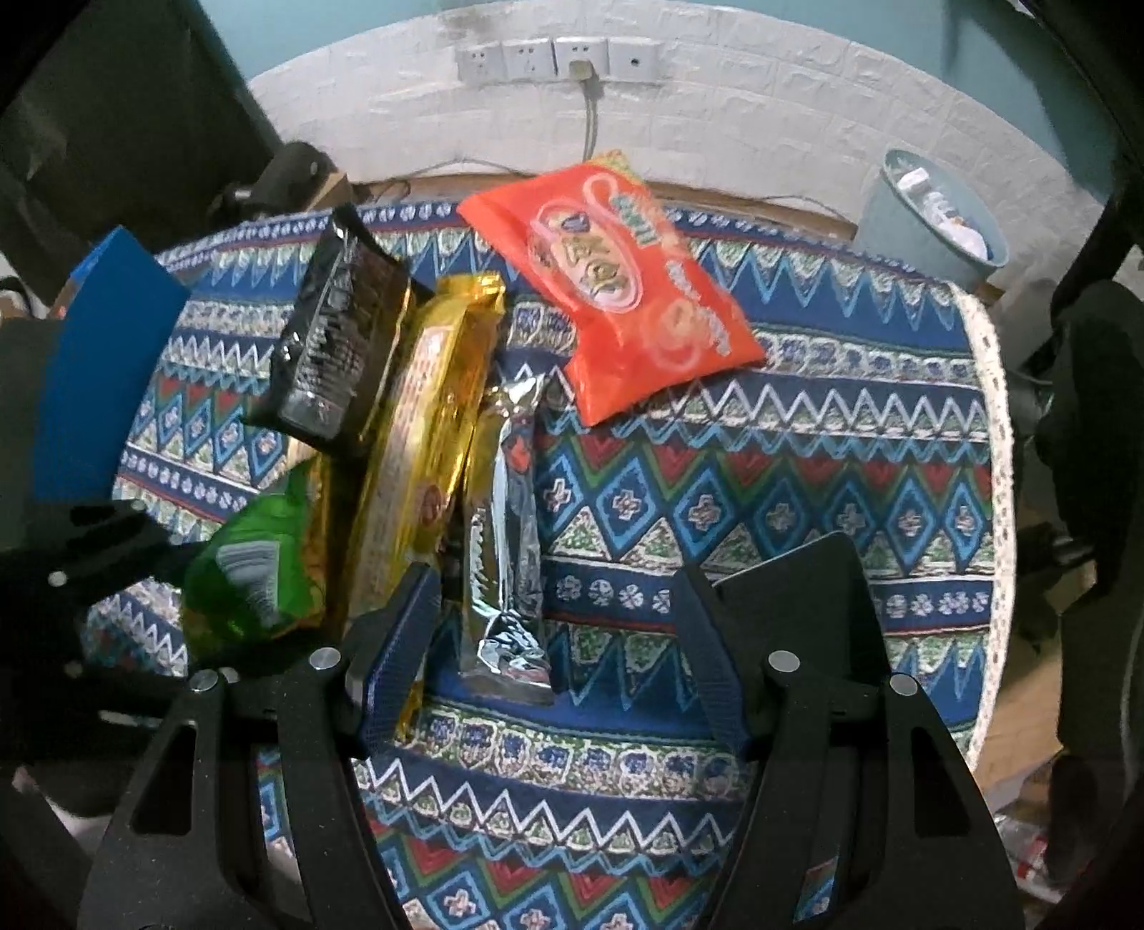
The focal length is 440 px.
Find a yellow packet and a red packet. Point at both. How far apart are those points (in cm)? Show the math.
Yellow packet: pixel (435, 398), depth ≈ 18.4 cm
Red packet: pixel (585, 230), depth ≈ 19.0 cm
Difference across the image ≈ 10.6 cm
Depth difference = 19.0 - 18.4 = 0.6 cm
Straight-line distance = √(difference across the image² + depth difference²) = √(10.6² + 0.6²) = 10.6 cm
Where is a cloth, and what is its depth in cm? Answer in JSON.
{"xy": [593, 812], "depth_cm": 14.6}
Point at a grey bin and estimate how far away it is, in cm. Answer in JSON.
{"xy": [891, 230], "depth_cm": 40.4}
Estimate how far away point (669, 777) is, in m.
0.15
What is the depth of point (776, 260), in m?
0.20
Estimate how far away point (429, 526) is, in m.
0.18
